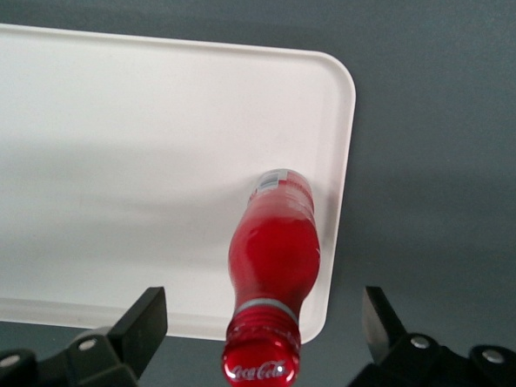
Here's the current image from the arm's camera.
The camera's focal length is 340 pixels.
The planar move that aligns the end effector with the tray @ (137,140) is 0.115 m to the left and 0.068 m up.
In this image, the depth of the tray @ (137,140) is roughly 0.285 m.
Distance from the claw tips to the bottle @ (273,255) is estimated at 0.018 m.
